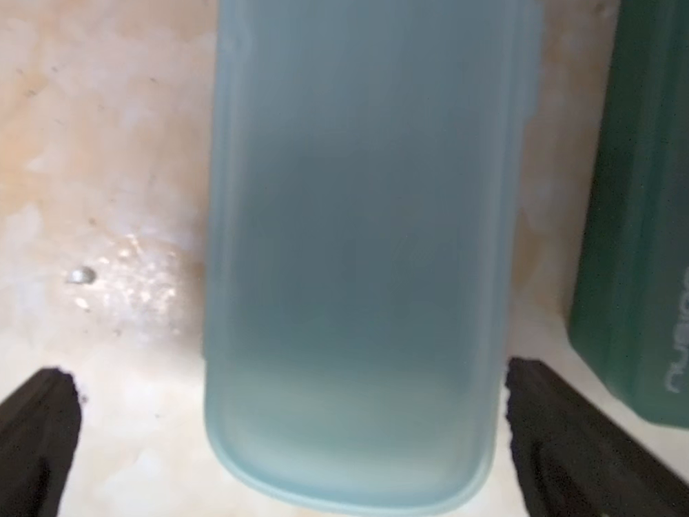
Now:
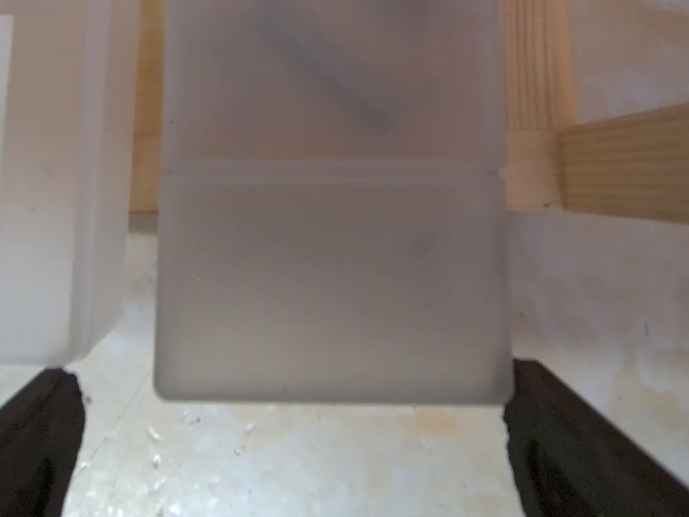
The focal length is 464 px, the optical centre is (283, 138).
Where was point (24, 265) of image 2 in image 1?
out of view
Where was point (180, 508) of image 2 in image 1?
out of view
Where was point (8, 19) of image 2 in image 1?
out of view
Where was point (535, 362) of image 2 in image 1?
on the gripper
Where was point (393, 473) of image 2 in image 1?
out of view
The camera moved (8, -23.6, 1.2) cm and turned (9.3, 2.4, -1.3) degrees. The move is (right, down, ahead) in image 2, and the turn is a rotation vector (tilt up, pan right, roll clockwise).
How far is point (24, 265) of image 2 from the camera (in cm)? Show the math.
In image 1: out of view, so can't triangulate
Depth ≈ 9.8 cm
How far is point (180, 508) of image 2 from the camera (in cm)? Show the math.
In image 1: out of view, so can't triangulate
Depth ≈ 13.9 cm
